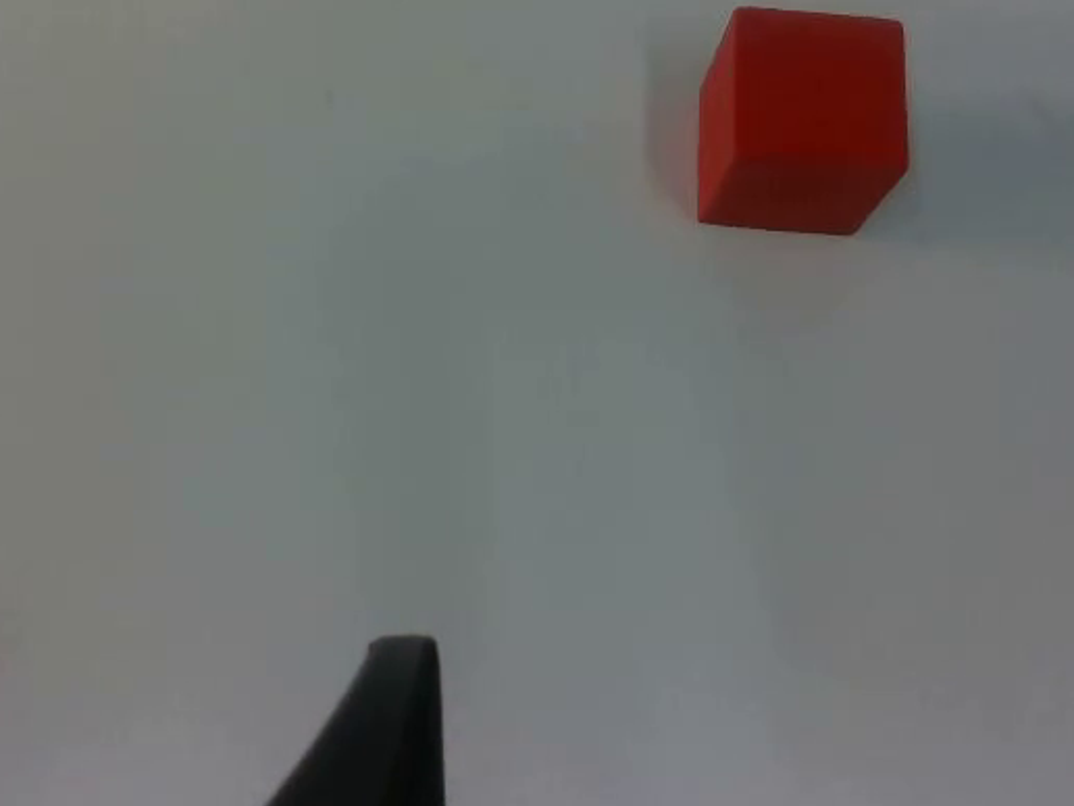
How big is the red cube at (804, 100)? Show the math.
Real span ~ 6.3 cm
Opposite edges: (800, 229), (808, 13)
Apparent span = sqrt((808 - 800)**2 + (229 - 13)**2) = 216 px
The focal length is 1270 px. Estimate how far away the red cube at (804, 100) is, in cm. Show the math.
Depth = focal length * real span / apparent span = 1270 * 6.3 / 216 = 37.0 cm
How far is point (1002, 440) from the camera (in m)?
0.378
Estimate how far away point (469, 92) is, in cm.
40.5
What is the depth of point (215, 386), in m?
0.371
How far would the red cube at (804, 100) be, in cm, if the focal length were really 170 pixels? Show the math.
Depth = focal length * real span / apparent span = 170 * 6.3 / 216 = 5.0 cm
